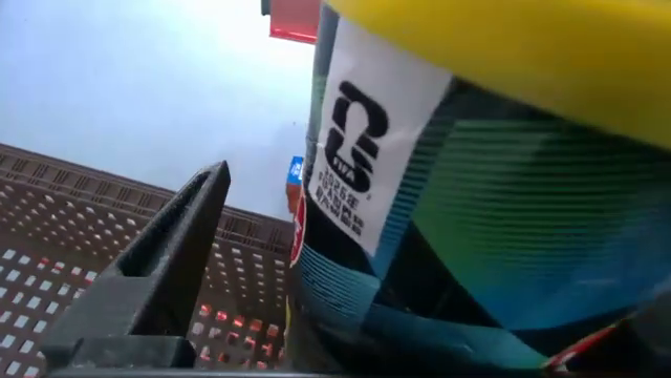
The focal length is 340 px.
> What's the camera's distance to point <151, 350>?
Approx. 6.3cm
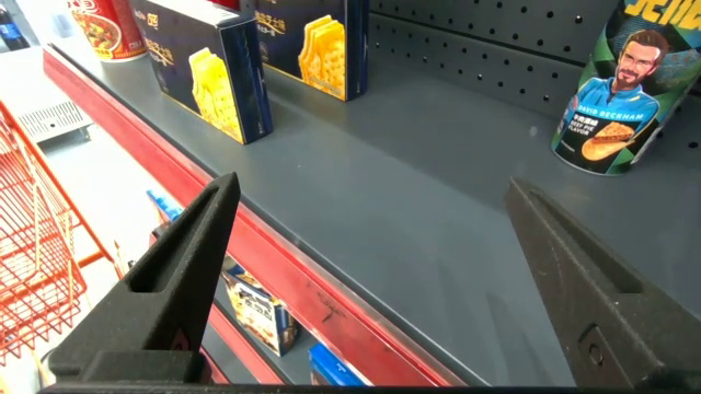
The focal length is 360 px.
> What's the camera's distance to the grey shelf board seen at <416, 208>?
Approx. 28.4cm
